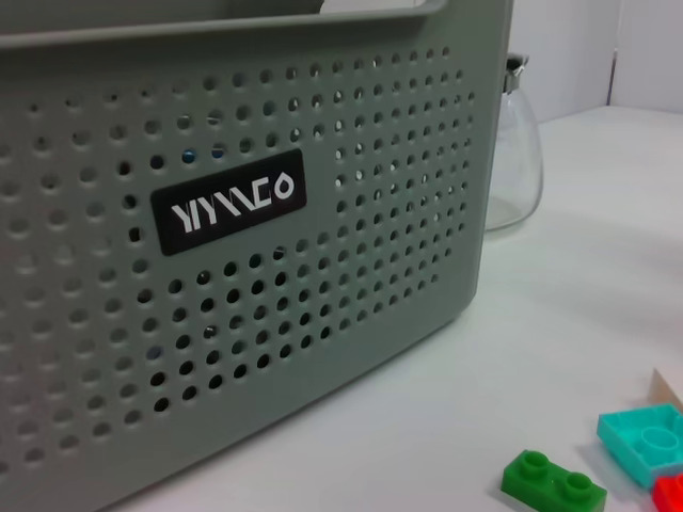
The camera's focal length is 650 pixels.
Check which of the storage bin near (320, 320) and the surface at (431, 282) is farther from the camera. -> The surface at (431, 282)
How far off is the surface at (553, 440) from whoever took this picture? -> 10.4 inches
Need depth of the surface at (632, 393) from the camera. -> 11.5 inches
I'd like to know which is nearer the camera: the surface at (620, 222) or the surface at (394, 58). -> The surface at (394, 58)
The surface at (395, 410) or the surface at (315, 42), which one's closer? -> The surface at (315, 42)
